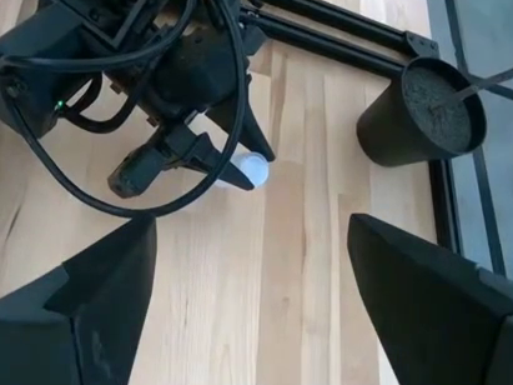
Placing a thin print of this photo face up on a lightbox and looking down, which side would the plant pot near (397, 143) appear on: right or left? right
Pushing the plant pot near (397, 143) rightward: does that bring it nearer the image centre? no
